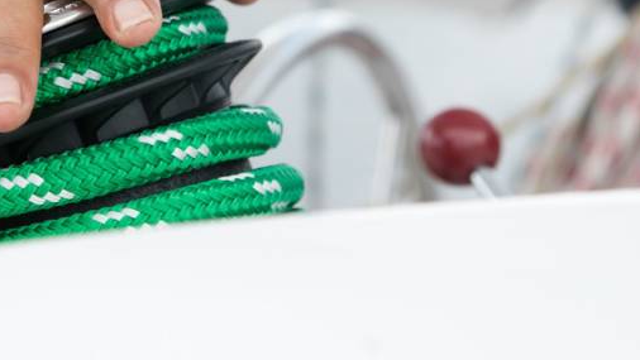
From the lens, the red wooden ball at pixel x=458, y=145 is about ninety-two centimetres away.
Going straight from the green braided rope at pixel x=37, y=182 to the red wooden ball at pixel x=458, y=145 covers thirty centimetres.
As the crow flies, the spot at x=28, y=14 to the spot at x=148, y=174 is seven centimetres.
